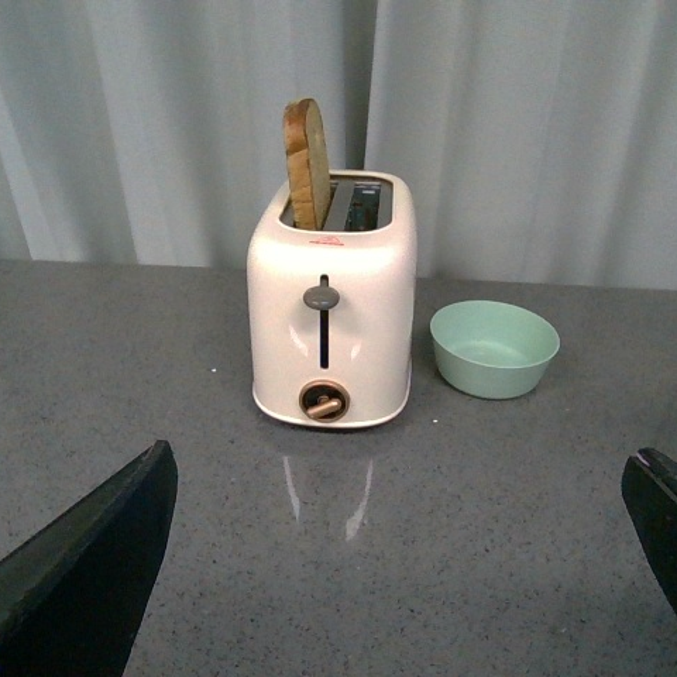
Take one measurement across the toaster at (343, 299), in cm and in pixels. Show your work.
True span ≈ 12.3 cm
Edge pixels: (248, 299), (413, 299)
Span in the image = 413 - 248 = 165 px
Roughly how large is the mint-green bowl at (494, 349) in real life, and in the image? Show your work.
True span ≈ 11.4 cm
Edge pixels: (435, 349), (557, 349)
Span in the image = 557 - 435 = 122 px
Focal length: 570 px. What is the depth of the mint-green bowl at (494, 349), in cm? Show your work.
Depth = focal length · true span / span in the image = 570 · 11.4 / 122 = 53.3 cm
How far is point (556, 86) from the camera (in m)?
0.592
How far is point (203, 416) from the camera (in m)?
0.488
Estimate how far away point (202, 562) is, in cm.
36.4
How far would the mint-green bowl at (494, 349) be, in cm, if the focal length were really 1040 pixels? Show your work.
Depth = focal length · true span / span in the image = 1040 · 11.4 / 122 = 97.2 cm
